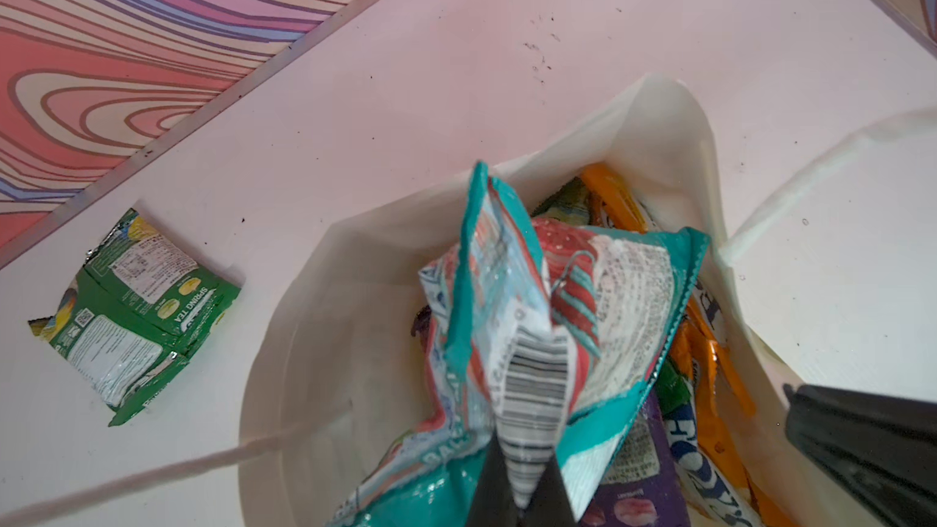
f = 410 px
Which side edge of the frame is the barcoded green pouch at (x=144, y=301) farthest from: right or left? Right.
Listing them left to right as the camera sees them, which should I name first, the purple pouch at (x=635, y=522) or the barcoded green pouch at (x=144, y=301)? The barcoded green pouch.
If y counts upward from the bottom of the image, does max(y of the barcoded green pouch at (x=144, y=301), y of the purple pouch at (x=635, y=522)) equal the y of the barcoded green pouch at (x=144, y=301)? Yes.
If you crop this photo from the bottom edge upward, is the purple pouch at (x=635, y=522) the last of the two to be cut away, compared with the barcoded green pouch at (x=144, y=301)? No.
